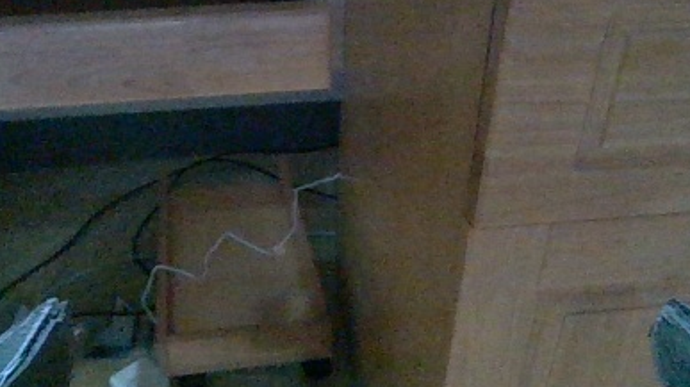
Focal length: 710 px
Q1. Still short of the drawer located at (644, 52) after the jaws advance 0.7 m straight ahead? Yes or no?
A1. No

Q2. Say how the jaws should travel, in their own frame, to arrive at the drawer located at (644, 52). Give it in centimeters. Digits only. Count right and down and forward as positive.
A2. (19.6, 8.0, 32.3)

